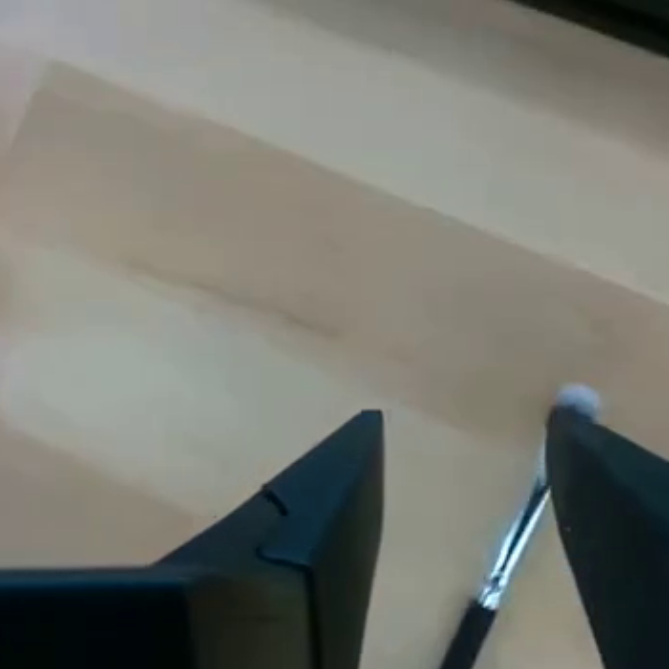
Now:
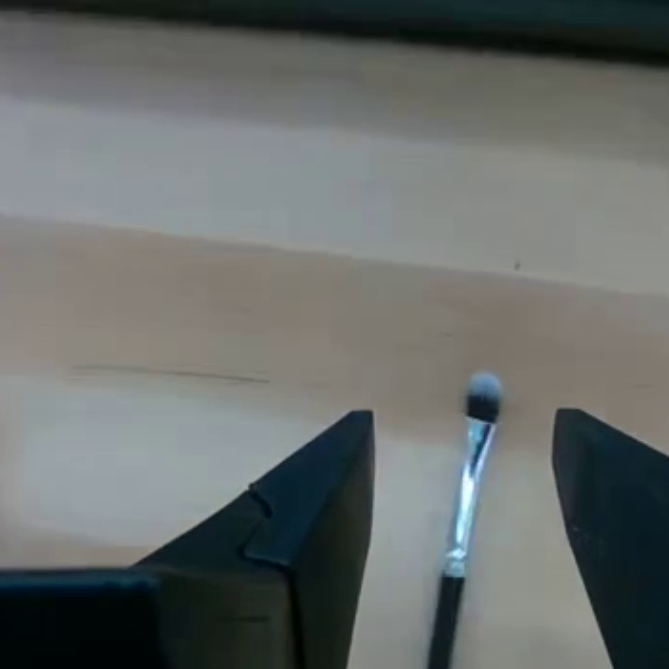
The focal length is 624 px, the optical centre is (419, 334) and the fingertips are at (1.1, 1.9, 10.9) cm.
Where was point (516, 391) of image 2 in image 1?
[612, 413]
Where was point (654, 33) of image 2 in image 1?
out of view
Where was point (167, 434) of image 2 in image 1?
[200, 362]
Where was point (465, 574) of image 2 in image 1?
[498, 610]
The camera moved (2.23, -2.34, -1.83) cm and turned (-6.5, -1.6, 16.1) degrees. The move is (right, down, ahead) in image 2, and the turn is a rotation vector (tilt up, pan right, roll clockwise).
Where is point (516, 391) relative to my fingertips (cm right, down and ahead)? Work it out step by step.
Same point in image 1: (612, 413)
Lens distortion: small
Corrected for the turn = (612, 413) rotated by (6.5, 1.6, -16.1) degrees = (635, 284)
Shift in x = 635 − 516 = 119 px
Pixels from centre = 635 − 419 = 216 px
Depth = (focal length × move right − pixels from centre × move ahead) ÷ shift = (624 × 2.23 − 216 × (-1.83)) ÷ 119 = (1391.52 − (-395.28)) ÷ 119 = 1786.8 ÷ 119 = 15.0 cm
Right of the camera = (x − centre x) × depth ÷ focal length = (516 − 419) × 15.0 ÷ 624 = 2.3 cm
Down from the camera = (y − centre y) × depth ÷ focal length = (391 − 334) × 15.0 ÷ 624 = 1.4 cm
Offset = (right, down, depth) − fingertips = (2.3, 1.4, 15.0) − (1.1, 1.9, 10.9) = (1.2, -0.5, 4.1) cm
Between the fingers? no
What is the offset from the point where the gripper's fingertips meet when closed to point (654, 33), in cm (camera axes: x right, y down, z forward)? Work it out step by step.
Same point in image 1: out of view, so can't triangulate
Depth by eye ≈ 12.8 cm
Right of the camera = (x − centre x) × depth ÷ focal length = (654 − 419) × 12.8 ÷ 624 = 4.8 cm
Down from the camera = (y − centre y) × depth ÷ focal length = (33 − 334) × 12.8 ÷ 624 = -6.2 cm
Offset = (right, down, depth) − fingertips = (4.8, -6.2, 12.8) − (1.1, 1.9, 10.9) = (3.7, -8.1, 1.9) cm
Between the fingers? no
